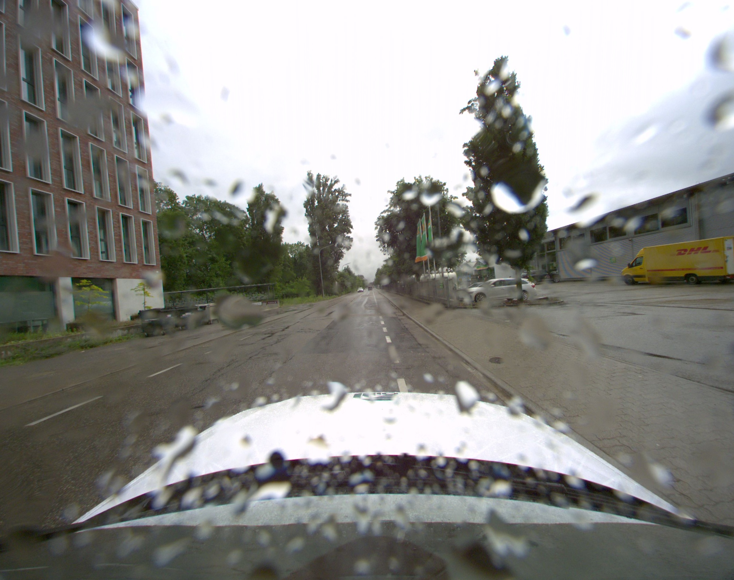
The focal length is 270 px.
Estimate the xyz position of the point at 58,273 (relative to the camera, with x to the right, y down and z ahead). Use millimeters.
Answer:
(-14852, -667, 13009)

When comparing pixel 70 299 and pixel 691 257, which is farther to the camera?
pixel 691 257

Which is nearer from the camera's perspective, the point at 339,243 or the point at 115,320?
the point at 115,320

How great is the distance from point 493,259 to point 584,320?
7.76 meters

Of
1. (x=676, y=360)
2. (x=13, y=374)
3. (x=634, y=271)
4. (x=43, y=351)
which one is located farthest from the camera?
(x=634, y=271)

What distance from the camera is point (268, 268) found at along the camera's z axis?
62187mm

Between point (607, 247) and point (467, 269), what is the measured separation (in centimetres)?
4164

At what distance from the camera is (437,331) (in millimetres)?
9213

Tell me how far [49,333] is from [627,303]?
2491 cm

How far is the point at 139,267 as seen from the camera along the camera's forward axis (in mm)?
17296

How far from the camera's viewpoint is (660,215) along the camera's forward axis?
23.2 meters

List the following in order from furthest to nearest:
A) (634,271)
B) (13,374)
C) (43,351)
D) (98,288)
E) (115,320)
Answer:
1. (634,271)
2. (115,320)
3. (98,288)
4. (43,351)
5. (13,374)

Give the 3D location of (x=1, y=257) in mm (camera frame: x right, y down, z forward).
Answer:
(-14945, -1235, 11084)

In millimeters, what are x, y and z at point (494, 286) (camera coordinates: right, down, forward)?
(7498, -122, 16812)

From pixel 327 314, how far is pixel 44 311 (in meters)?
13.0

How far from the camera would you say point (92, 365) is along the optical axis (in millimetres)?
7576

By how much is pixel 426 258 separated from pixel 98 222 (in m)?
21.0

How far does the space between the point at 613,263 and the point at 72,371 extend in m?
38.9

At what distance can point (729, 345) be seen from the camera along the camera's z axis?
4668mm

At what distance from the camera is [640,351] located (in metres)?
4.88

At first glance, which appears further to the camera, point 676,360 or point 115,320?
point 115,320

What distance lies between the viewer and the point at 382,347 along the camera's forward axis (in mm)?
7013

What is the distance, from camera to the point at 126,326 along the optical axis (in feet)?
44.0
